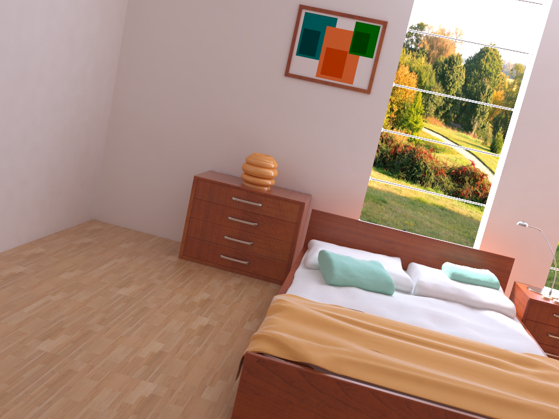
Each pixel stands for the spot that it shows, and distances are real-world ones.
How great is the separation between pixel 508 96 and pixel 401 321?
3894mm

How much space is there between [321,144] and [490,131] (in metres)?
2.61

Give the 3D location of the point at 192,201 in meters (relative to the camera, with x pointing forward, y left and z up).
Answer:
(4.05, 0.62, 0.06)

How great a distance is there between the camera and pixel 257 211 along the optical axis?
13.1 feet

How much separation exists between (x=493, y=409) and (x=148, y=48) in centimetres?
346

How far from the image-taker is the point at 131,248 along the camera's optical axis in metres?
4.11

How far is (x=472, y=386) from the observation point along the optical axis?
2.28 meters

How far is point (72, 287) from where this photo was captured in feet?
10.5

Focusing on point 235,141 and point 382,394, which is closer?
point 382,394

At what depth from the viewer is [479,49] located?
19.4ft

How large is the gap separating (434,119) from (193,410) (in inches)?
184

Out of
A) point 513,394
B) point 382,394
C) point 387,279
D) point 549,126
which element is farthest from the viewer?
point 549,126

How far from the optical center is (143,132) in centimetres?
445

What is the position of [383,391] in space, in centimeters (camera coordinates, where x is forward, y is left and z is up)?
(215, -39, -68)

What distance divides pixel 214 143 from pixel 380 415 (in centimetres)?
271

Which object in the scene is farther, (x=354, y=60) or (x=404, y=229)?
(x=404, y=229)

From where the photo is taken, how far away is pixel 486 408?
2173 millimetres

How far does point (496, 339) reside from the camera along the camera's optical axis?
9.82 ft

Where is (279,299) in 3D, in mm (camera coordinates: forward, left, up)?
(2720, 0, -432)

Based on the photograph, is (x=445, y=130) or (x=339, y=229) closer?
(x=339, y=229)

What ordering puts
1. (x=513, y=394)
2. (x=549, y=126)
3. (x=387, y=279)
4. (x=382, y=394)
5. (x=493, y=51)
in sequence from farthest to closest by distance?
1. (x=493, y=51)
2. (x=549, y=126)
3. (x=387, y=279)
4. (x=513, y=394)
5. (x=382, y=394)

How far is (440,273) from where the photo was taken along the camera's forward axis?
3770 mm

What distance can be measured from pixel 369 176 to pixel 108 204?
82.6 inches
